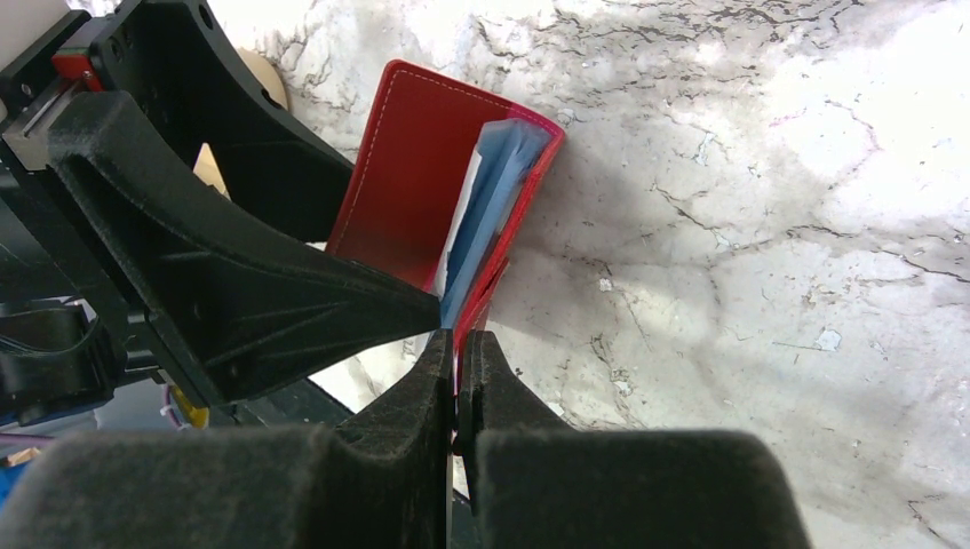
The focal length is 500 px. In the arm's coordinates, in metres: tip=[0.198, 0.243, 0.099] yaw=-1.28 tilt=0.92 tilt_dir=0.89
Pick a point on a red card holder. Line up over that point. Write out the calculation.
Red card holder: at (432, 111)
Where the gripper would land: (589, 293)
Error right in the image: about -0.033 m
Error up in the image: about 0.072 m
Image right, in the arm's axes = (cos(yaw), sin(yaw)) = (cos(-1.28), sin(-1.28)) = (0.287, -0.958)
Image up, in the arm's axes = (-sin(yaw), cos(yaw)) = (0.958, 0.287)
Move = error right * image right + error up * image up = -0.033 * (0.287, -0.958) + 0.072 * (0.958, 0.287) = (0.060, 0.052) m
Goal = tip + move = (0.198, 0.243) + (0.060, 0.052) = (0.258, 0.295) m
Length of the move = sqrt(0.060^2 + 0.052^2) = 0.079 m
Already lined up (within 0.02 m)? 0.079 >= 0.02, so no
